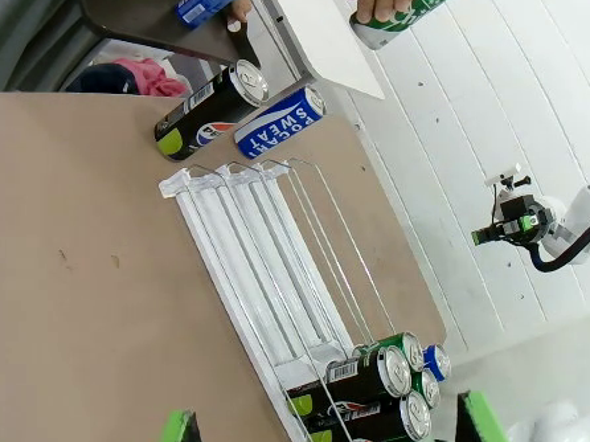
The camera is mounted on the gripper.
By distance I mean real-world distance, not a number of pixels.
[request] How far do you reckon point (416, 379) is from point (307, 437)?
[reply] As the crow flies, point (416, 379) to point (307, 437) is 5.7 inches.
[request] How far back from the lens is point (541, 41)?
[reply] In camera coordinates, point (541, 41) has a depth of 68.2 inches.
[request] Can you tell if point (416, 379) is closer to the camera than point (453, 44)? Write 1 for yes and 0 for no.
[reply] 1
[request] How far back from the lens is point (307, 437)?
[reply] Point (307, 437) is at a depth of 20.0 inches.
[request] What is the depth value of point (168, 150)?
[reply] In camera coordinates, point (168, 150) has a depth of 21.0 inches.
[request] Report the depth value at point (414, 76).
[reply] In camera coordinates, point (414, 76) has a depth of 78.9 inches.
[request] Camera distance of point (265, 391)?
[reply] Point (265, 391) is at a depth of 20.2 inches.
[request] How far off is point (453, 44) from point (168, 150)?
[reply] The distance separating point (168, 150) and point (453, 44) is roughly 68.4 inches.
